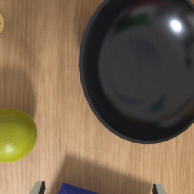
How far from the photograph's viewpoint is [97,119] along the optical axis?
0.649 feet

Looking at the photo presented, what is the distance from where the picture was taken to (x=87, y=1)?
18.6 centimetres

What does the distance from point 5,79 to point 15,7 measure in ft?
0.192

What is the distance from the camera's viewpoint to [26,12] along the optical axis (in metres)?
0.170

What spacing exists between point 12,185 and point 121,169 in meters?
0.103

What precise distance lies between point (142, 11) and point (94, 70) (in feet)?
0.238

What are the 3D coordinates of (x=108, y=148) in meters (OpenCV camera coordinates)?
(0.011, 0.051, 0.204)

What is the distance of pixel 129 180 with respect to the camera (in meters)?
0.215

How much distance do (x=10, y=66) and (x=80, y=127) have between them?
0.264ft

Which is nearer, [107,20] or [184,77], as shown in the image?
[107,20]

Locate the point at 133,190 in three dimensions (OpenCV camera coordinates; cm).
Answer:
(3.9, 9.9, 21.8)

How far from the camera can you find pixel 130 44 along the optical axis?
200mm

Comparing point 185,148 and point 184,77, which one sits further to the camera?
point 185,148

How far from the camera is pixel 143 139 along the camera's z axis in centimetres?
18.0

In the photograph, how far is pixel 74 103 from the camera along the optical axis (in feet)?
0.620

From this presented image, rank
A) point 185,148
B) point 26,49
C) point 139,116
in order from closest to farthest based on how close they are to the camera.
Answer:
point 26,49 → point 139,116 → point 185,148

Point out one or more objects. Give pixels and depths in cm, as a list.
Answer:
- bowl (147,67): 20.8 cm
- ball (7,135): 13.5 cm

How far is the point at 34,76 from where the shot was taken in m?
0.176
